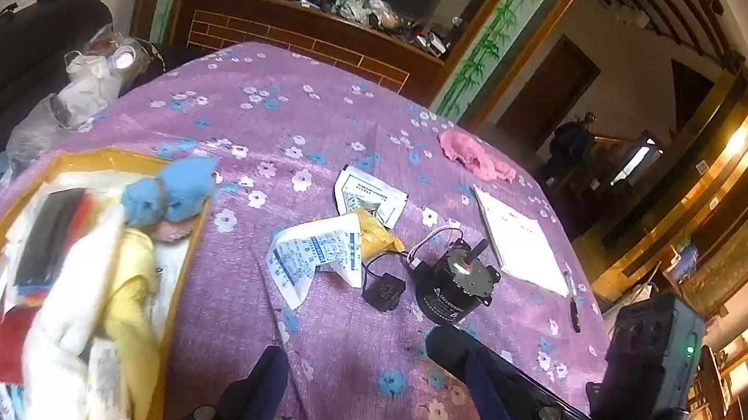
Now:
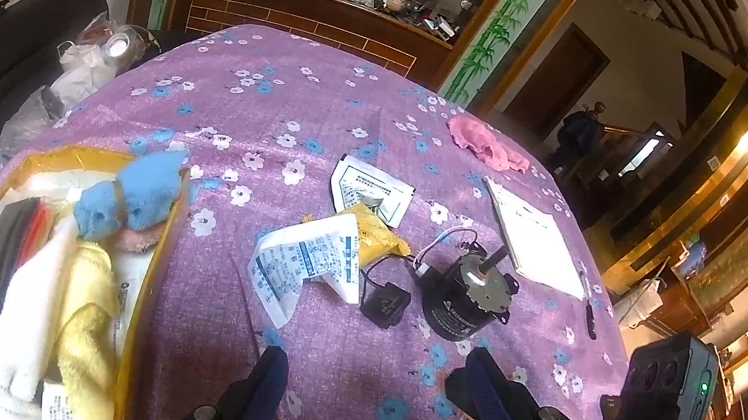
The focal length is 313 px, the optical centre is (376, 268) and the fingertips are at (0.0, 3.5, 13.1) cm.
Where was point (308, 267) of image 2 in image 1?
[320, 255]
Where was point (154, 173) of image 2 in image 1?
[190, 173]
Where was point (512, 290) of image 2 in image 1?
[494, 279]
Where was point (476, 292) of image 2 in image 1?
[462, 279]
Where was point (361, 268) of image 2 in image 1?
[362, 261]
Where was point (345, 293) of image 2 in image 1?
[350, 278]
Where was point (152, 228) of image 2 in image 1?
[185, 221]
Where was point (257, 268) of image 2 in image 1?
[275, 258]
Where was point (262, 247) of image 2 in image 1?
[278, 241]
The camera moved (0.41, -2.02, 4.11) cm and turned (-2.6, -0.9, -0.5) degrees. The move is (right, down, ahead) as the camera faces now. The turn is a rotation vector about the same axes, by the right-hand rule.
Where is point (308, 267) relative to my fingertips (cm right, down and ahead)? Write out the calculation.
Same point in image 1: (320, 255)
Lens distortion: small
With the camera's turn undone = (320, 255) rotated by (2.6, 0.9, 0.5) degrees = (325, 240)
Disparity in y = 240 - 267 = -27 px
Pixels from centre = 240 - 268 = -28 px
Depth = (focal length × move down - pixels from centre × move ahead) / disparity = (313 × (-2.02) - (-28) × 4.11) / (-27) = (-632.26 - (-115.08)) / (-27) = -517.18 / (-27) = 19.2 cm
Right of the camera = (x - centre x) × depth / focal length = (308 - 376) × 19.2 / 313 = -4.2 cm
Down from the camera = (y - centre y) × depth / focal length = (267 - 268) × 19.2 / 313 = -0.1 cm
Offset = (right, down, depth) - fingertips = (-4.2, -0.1, 19.2) - (0.0, 3.5, 13.1) = (-4.2, -3.6, 6.1) cm
Is that point where the fingertips would close? no
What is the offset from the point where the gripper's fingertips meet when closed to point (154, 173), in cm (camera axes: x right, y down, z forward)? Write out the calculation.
Same point in image 1: (190, 173)
Lens distortion: too large to triangulate
Depth ≈ 14.5 cm
Right of the camera ≈ -13.1 cm
Down from the camera ≈ -5.7 cm
Offset = (right, down, depth) - fingertips = (-13.1, -5.7, 14.5) - (0.0, 3.5, 13.1) = (-13.1, -9.2, 1.4) cm
Is that point where the fingertips would close? no
